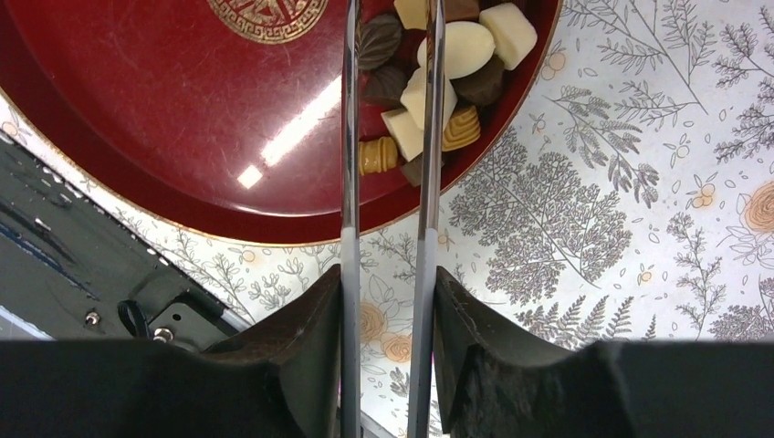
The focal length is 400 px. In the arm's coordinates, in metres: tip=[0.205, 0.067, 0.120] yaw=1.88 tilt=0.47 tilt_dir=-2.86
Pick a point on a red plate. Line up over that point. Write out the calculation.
Red plate: at (178, 91)
Spot straight below the gripper: (388, 182)
Gap right in the image: about -0.121 m
Gap up in the image: about 0.058 m
Image right, in the arm's axes = (cos(yaw), sin(yaw)) = (cos(1.88), sin(1.88)) = (-0.304, 0.953)
Image up, in the arm's axes = (-sin(yaw), cos(yaw)) = (-0.953, -0.304)
Move = gap right * image right + gap up * image up = -0.121 * (-0.304, 0.953) + 0.058 * (-0.953, -0.304) = (-0.018, -0.133) m
New position = tip + move = (0.205, 0.067) + (-0.018, -0.133) = (0.187, -0.066) m
Distance to move = sqrt((-0.018)^2 + (-0.133)^2) = 0.134 m
Lined up to begin with (within 0.02 m)? 0.134 >= 0.02, so no
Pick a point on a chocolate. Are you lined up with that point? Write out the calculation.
Chocolate: at (476, 87)
Spot straight below the gripper: (388, 182)
Gap right in the image: about 0.047 m
Gap up in the image: about 0.058 m
Image right, in the arm's axes = (cos(yaw), sin(yaw)) = (cos(1.88), sin(1.88)) = (-0.304, 0.953)
Image up, in the arm's axes = (-sin(yaw), cos(yaw)) = (-0.953, -0.304)
Move = gap right * image right + gap up * image up = 0.047 * (-0.304, 0.953) + 0.058 * (-0.953, -0.304) = (-0.070, 0.027) m
New position = tip + move = (0.205, 0.067) + (-0.070, 0.027) = (0.135, 0.094) m
Distance to move = sqrt((-0.070)^2 + 0.027^2) = 0.075 m
Lined up (within 0.02 m)? 0.075 >= 0.02, so no
